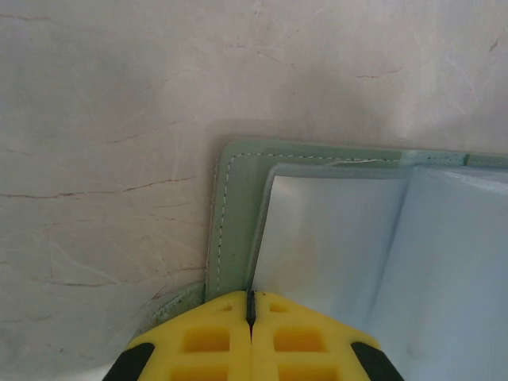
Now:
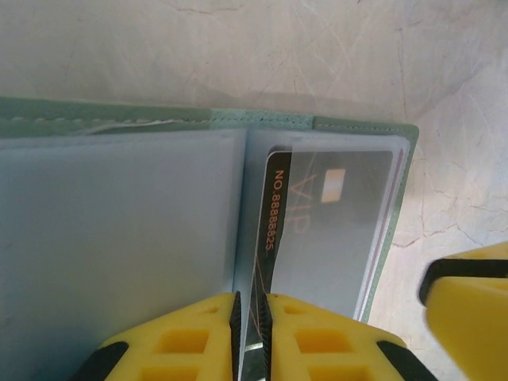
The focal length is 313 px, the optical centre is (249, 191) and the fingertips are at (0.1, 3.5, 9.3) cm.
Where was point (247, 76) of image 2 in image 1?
[400, 124]
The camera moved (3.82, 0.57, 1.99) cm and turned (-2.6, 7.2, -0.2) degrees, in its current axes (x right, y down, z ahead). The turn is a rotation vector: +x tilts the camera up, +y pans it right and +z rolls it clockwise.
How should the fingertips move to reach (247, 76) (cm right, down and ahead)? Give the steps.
Match in image 1: (400, 124)
Lens distortion: small
Corrected for the turn = (400, 124) rotated by (2.6, -7.2, 0.2) degrees = (356, 113)
Parallax in x = 356 - 247 = 109 px
Pixels from centre = 356 - 249 = 107 px
Depth = (focal length · move right - pixels from centre · move ahead) / parallax = (313 · 3.82 - 107 · 1.99) / 109 = (1195.66 - 212.93) / 109 = 982.73 / 109 = 9.0 cm
Right of the camera = (x - centre x) · depth / focal length = (247 - 249) · 9.0 / 313 = -0.1 cm
Down from the camera = (y - centre y) · depth / focal length = (76 - 191) · 9.0 / 313 = -3.3 cm
Offset = (right, down, depth) - fingertips = (-0.1, -3.3, 9.0) - (0.1, 3.5, 9.3) = (-0.2, -6.8, -0.3) cm
Between the fingers? no
